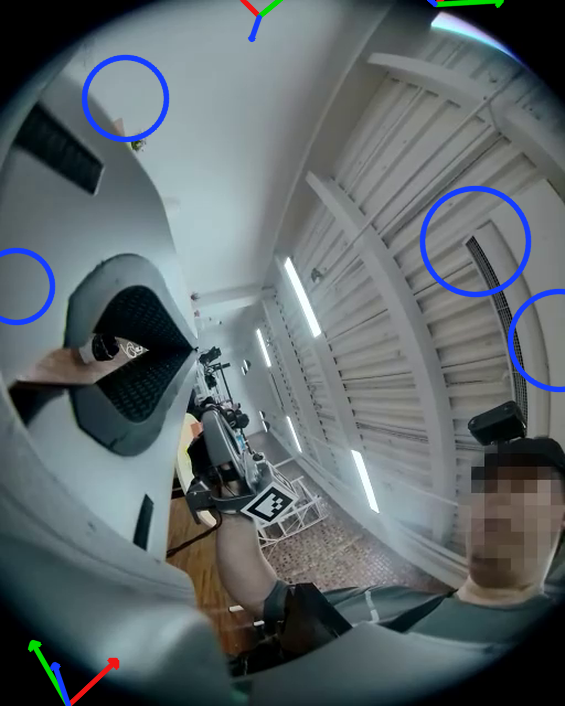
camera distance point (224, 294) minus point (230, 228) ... 5ft
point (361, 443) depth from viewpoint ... 8ft
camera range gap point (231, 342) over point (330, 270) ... 8ft
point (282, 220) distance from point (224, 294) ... 7ft
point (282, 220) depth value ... 7ft
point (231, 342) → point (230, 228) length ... 10ft
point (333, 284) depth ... 7ft
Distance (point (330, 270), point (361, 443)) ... 10ft
